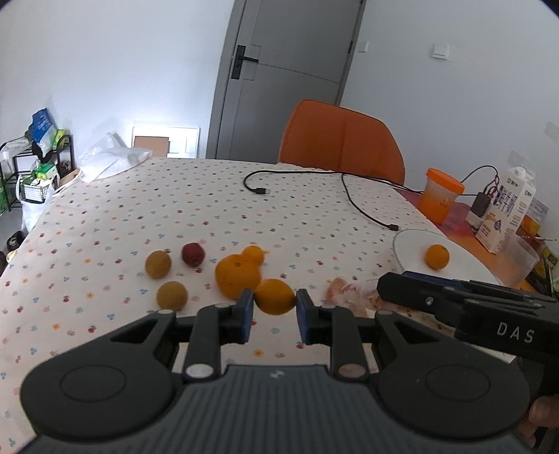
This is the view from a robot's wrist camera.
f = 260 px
Looking at the red fruit at (193, 254) and the small orange fruit at (437, 256), which would measure shorter in length if you took a ruler to it?

The red fruit

Moving the red fruit at (193, 254) horizontally to reach the orange-lidded jar: right or left?

Right

Toward which side of the frame must the small orange fruit at (437, 256) be moved to get to the red fruit at (193, 254)? Say left or right.

Left

To get the red fruit at (193, 254) over to the white plate at (410, 244), would it have to go right or left in the image?

Right

is the orange-lidded jar farther from the camera than the white plate at (410, 244) or closer? one word please

Farther

Destination is the orange-lidded jar. Moving the small orange fruit at (437, 256) there: closer to the camera or farther from the camera?

Farther

If a person carried the orange-lidded jar to the red fruit at (193, 254), would they be moving it farther from the camera or closer to the camera?

Closer

